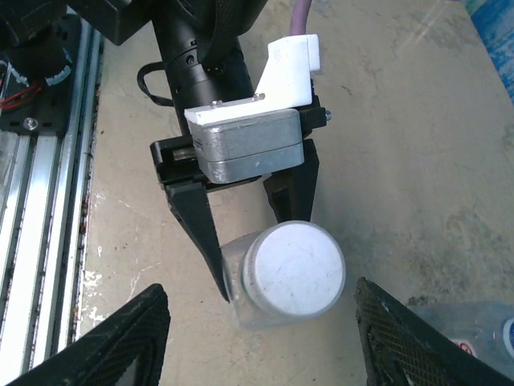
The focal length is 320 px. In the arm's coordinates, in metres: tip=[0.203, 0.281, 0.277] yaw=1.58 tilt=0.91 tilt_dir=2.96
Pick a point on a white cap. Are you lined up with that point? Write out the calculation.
White cap: pixel (293, 268)
Going straight down, the gripper lands at: (244, 304)
Offset right in the picture ≈ 0.018 m
Offset up in the picture ≈ 0.013 m
Picture right, in the arm's axes = (cos(yaw), sin(yaw)) = (cos(1.58), sin(1.58)) = (-0.009, 1.000)
Picture up, in the arm's axes = (-sin(yaw), cos(yaw)) = (-1.000, -0.009)
Move = offset right × picture right + offset up × picture up = 0.018 × (-0.009, 1.000) + 0.013 × (-1.000, -0.009) = (-0.013, 0.018) m
New position = tip + move = (0.203, 0.281) + (-0.013, 0.018) = (0.190, 0.299) m
Distance to move = √((-0.013)² + 0.018²) = 0.022 m
Lined up (within 0.02 m)? 0.022 ≥ 0.02, so no
